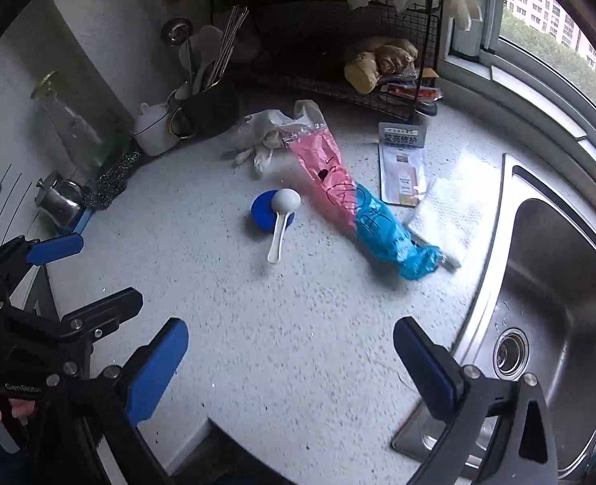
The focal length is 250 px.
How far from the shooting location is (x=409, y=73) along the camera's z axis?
251 millimetres

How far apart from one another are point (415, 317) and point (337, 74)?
32.2 centimetres

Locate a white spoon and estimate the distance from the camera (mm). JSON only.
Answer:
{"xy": [283, 216], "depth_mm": 235}

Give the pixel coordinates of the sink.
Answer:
(550, 296)

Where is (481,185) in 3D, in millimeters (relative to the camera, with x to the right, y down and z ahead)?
(228, -72, 235)

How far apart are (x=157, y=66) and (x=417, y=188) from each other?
0.473 m

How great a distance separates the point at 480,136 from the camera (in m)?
0.272

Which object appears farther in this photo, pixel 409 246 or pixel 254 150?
pixel 254 150

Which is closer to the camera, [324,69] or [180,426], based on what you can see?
[180,426]

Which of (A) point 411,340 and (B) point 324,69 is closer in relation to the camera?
(A) point 411,340

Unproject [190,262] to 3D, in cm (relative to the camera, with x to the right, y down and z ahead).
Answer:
(-11.9, 2.2, 25.2)

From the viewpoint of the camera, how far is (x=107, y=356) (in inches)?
8.46

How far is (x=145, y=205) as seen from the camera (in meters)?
0.303

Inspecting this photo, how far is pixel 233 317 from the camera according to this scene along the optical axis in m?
0.220

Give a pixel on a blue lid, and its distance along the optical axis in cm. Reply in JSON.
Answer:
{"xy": [263, 216], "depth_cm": 23.8}

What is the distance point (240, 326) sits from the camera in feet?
0.707

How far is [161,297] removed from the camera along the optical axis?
239mm

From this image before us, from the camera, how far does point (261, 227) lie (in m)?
0.233

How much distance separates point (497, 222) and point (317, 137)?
0.227 metres

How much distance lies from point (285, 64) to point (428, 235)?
332 millimetres
